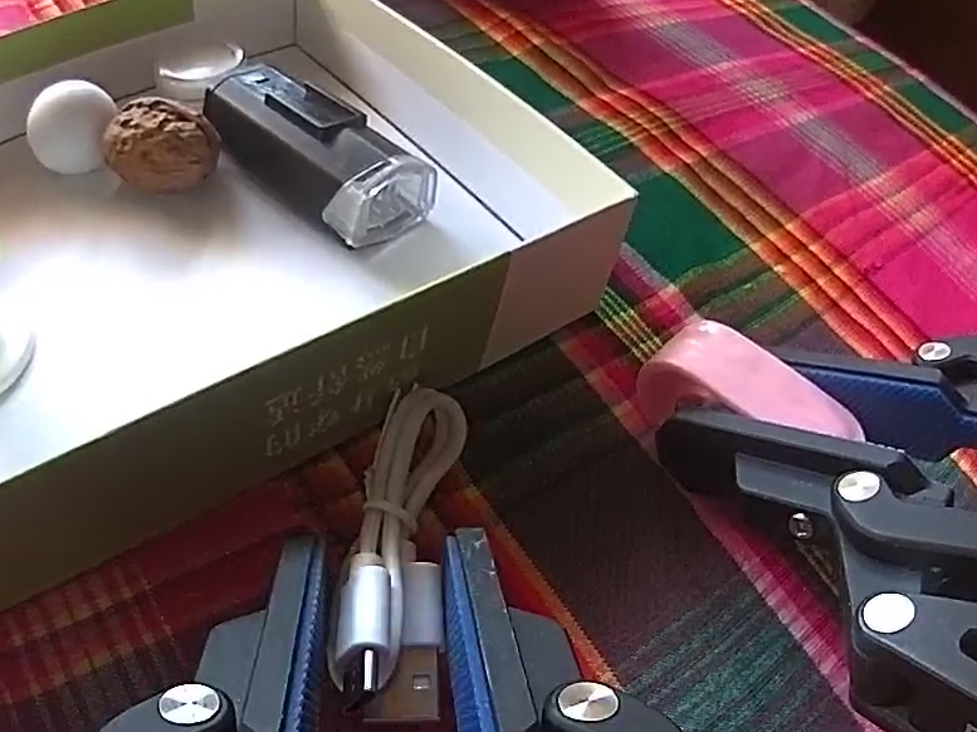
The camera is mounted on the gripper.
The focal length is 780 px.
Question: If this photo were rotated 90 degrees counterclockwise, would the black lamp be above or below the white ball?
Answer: above

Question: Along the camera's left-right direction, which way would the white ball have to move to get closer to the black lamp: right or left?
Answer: right

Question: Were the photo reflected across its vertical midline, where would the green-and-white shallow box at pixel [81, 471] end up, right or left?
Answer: right

